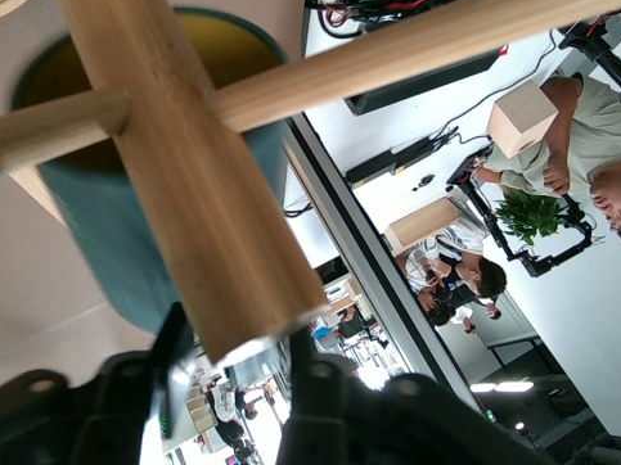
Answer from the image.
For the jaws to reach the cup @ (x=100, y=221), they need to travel 1 inch left, 2 inches up and 1 inch back.
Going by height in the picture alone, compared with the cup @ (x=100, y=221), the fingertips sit lower.
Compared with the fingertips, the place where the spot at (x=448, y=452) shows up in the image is lower.
